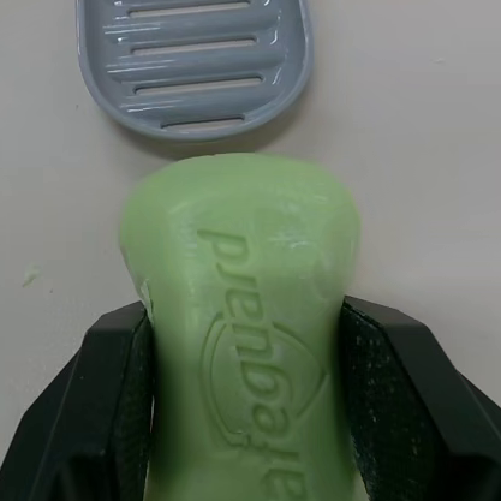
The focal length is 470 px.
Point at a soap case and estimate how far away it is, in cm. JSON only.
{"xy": [185, 65], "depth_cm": 11.5}
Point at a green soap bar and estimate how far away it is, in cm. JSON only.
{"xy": [238, 243], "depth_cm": 8.5}
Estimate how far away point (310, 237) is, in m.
0.09
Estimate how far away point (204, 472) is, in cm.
7.8
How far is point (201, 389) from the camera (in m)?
0.08
